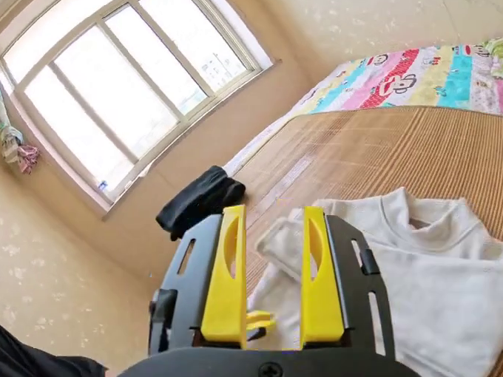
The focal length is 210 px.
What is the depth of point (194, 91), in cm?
149.0
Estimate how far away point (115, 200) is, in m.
1.323
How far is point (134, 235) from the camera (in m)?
1.389
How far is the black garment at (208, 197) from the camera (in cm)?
81.5
